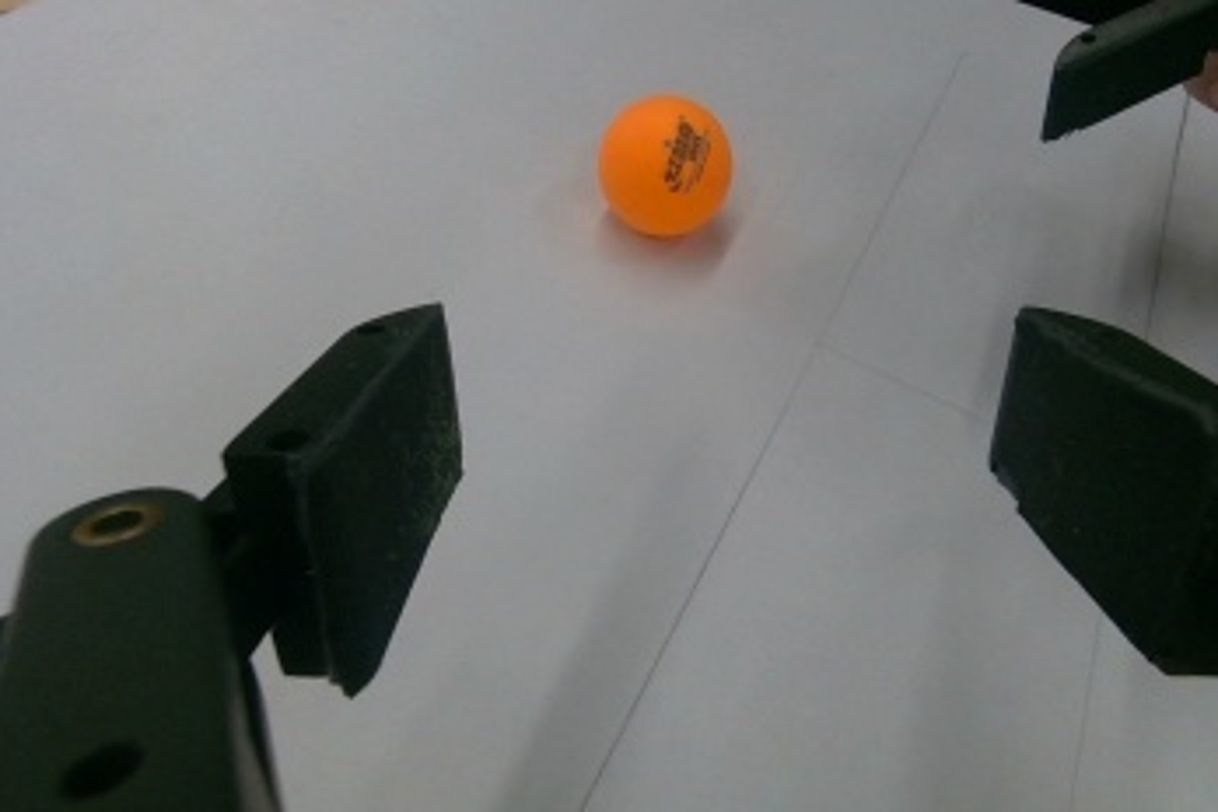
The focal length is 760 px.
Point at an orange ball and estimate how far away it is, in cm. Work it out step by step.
Position in the image: (666, 148)
Edges: (665, 96), (665, 236)
Size in the image = 236 - 96 = 140 px
Actual size ≈ 3.8 cm
Distance from the camera = focal length · actual size / size in the image = 760 · 3.8 / 140 = 20.6 cm
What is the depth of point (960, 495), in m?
0.202
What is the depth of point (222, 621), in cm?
6.0
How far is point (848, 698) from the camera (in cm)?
16.8
